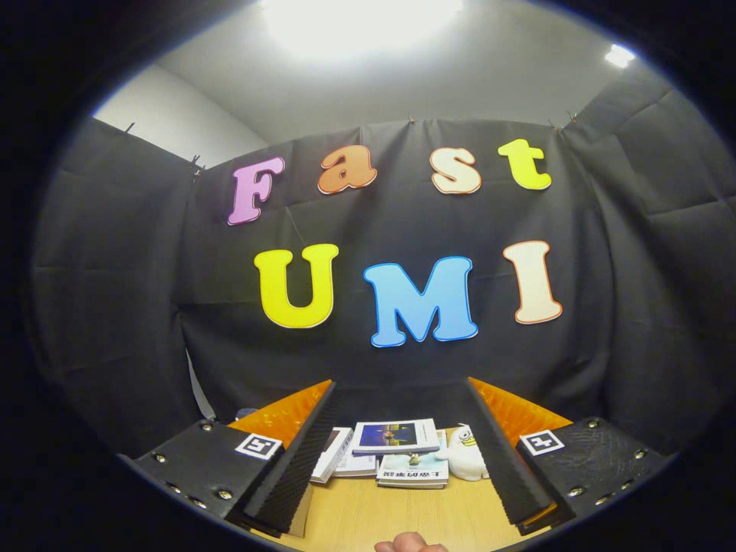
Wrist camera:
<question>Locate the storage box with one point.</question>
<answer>I don't see any storage box in this image.</answer>
<question>Find the top book. Give the pixel, then the depth in cm.</question>
<answer><395, 435>, 56.3 centimeters</answer>
<question>what is distance of pixel <261, 185> to the camera
Measure in cm. Reply in plain English.</question>
<answer>Its depth is about 108.0 centimeters.</answer>
<question>What is the depth value of the white duck toy in cm? Reply in plain English.</question>
<answer>39.6 centimeters, roughly.</answer>
